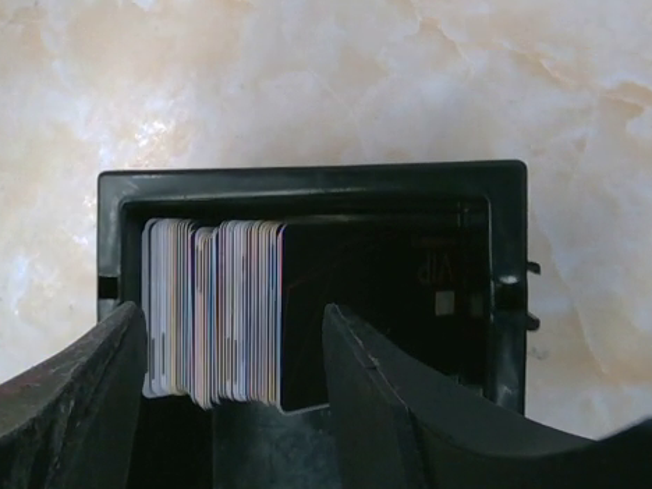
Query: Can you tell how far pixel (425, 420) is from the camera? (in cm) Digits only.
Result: 7.9
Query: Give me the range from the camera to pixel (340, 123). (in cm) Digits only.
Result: 24.2
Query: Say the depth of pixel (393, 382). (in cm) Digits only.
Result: 9.6
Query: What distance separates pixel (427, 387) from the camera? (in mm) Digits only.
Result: 94
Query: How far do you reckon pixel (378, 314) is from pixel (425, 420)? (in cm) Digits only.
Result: 11.2
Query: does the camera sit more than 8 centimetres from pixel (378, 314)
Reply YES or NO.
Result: YES
